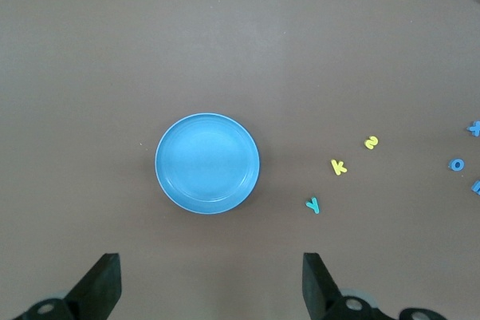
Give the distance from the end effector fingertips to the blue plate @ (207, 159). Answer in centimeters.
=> 44.2 centimeters
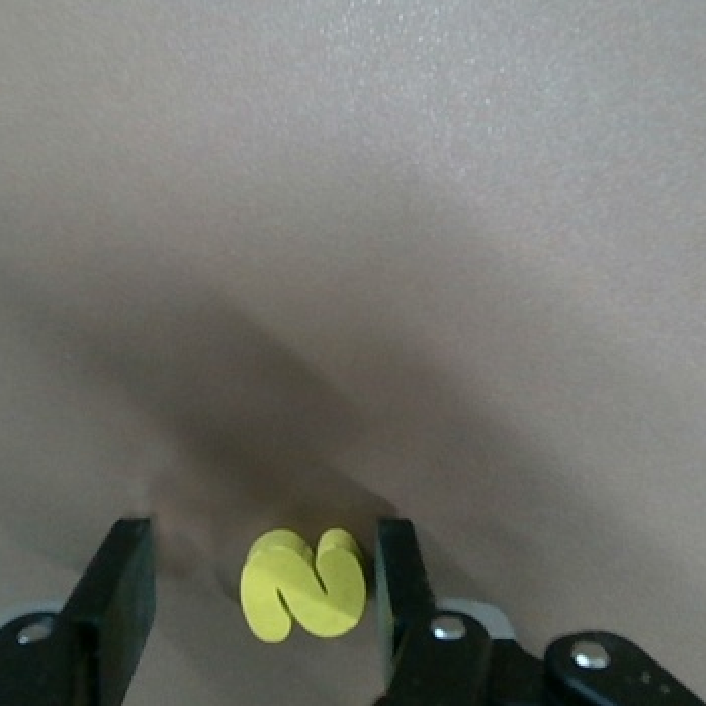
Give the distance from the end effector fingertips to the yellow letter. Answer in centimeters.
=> 1.3 centimeters
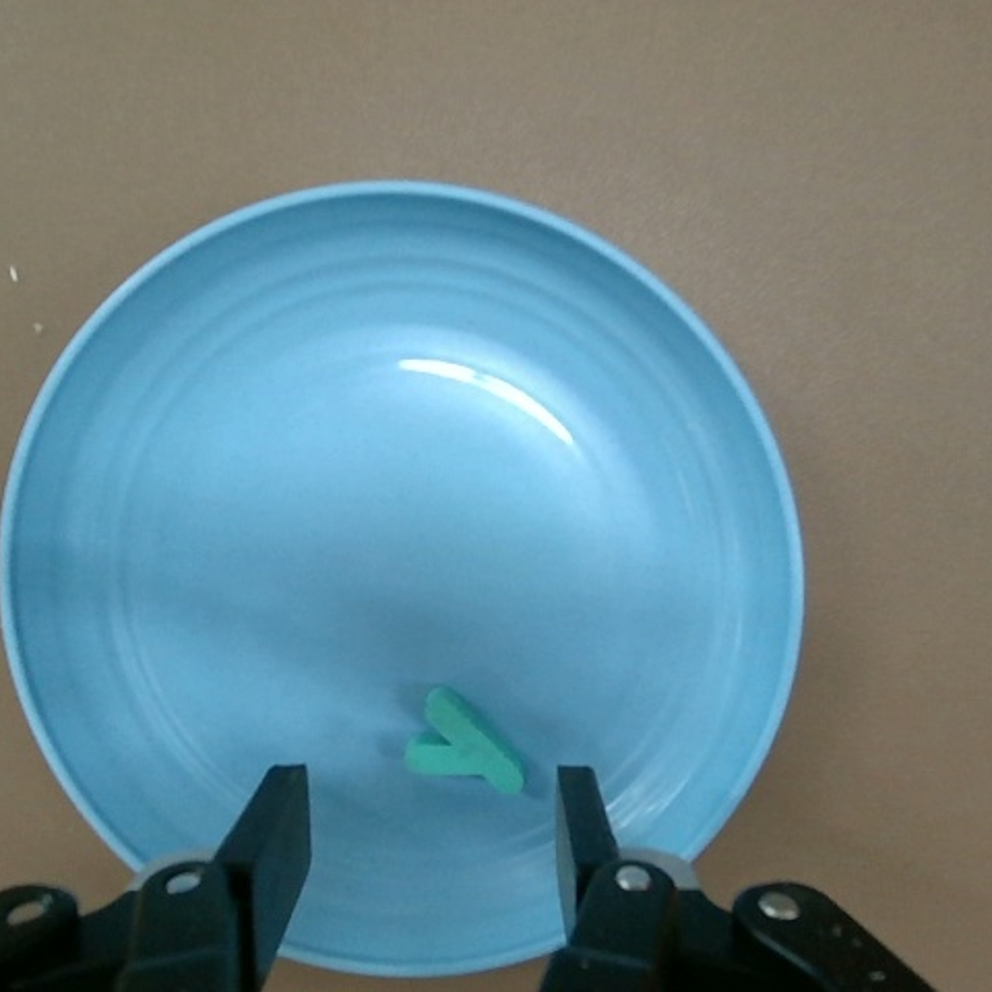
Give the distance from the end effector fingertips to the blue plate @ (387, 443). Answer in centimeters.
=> 9.1 centimeters
